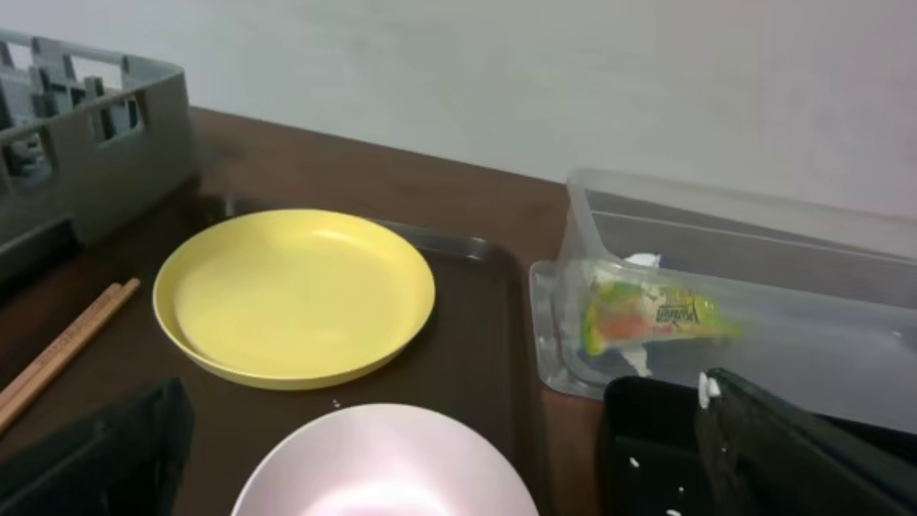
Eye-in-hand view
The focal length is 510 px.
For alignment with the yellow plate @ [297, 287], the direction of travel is left.
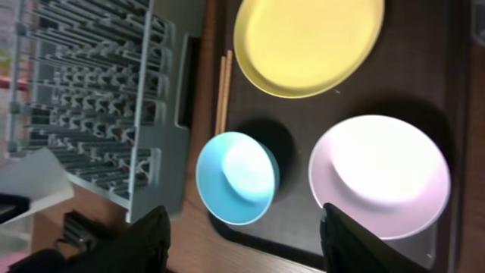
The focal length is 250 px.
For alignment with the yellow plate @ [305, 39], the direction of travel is right.
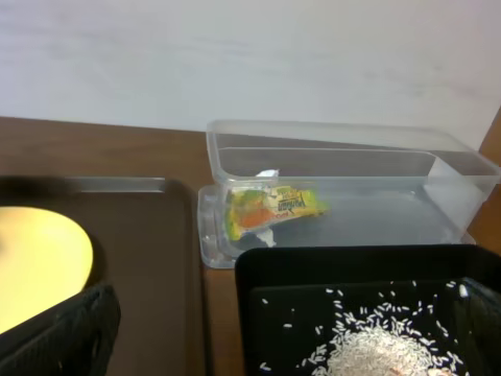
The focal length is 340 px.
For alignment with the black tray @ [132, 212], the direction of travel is left.
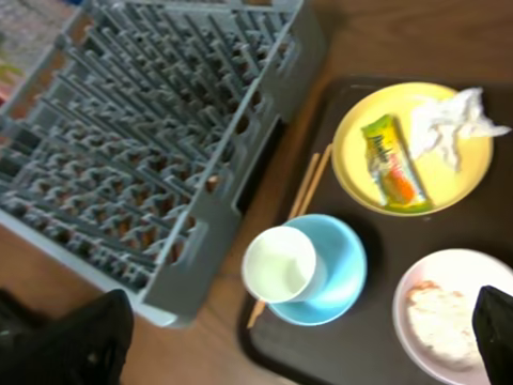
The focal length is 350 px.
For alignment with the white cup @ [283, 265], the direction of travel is left.
